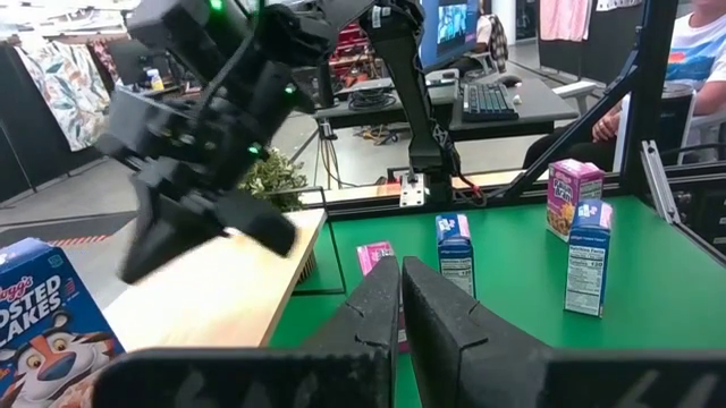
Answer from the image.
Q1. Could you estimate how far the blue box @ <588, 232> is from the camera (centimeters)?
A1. approximately 40.7cm

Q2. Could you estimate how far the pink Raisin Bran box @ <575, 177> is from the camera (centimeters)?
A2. approximately 53.5cm

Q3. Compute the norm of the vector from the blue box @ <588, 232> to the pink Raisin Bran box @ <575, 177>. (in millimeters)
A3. approximately 158mm

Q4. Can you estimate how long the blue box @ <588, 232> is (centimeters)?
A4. approximately 13.8cm

